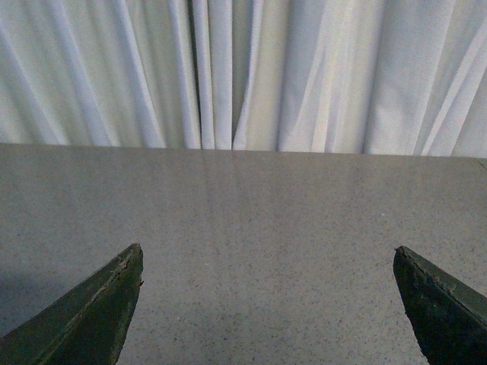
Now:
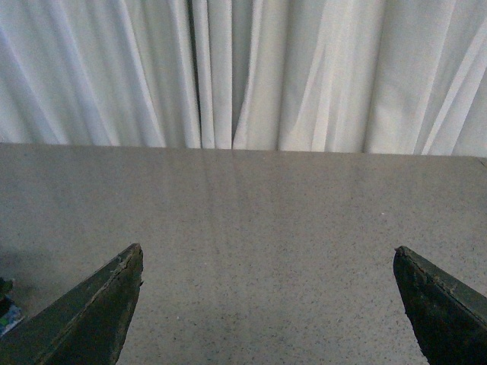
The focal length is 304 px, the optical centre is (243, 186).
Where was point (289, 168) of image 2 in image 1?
[289, 169]
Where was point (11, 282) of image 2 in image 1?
[11, 283]
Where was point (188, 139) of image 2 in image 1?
[188, 140]
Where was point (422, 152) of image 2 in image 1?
[422, 153]
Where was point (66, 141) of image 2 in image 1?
[66, 142]
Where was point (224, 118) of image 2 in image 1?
[224, 118]
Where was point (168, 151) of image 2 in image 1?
[168, 152]
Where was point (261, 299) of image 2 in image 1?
[261, 299]
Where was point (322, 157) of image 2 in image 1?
[322, 158]
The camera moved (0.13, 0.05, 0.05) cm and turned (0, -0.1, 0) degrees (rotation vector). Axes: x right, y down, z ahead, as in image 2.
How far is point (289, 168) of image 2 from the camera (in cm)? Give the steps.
Same point in image 1: (289, 169)
Lens distortion: small
With the camera's turn undone = (289, 169) rotated by (0, 0.1, 0) degrees = (290, 169)
Shift in x = 290 - 289 = 1 px, too small to triangulate
Estimated depth ~ 60.9 cm
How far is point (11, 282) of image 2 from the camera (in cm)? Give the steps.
Same point in image 1: (11, 283)
Lens distortion: small
With the camera's turn undone = (11, 283) rotated by (0, 0.1, 0) degrees = (12, 283)
Shift in x = 12 - 11 = 1 px, too small to triangulate
Estimated depth ~ 37.8 cm
